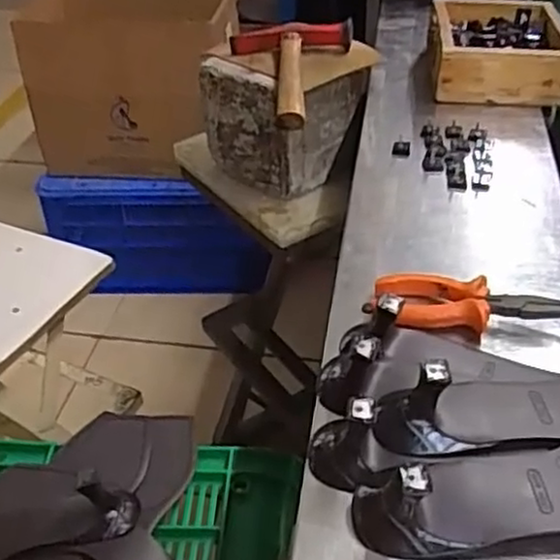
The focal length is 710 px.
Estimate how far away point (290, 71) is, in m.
0.78
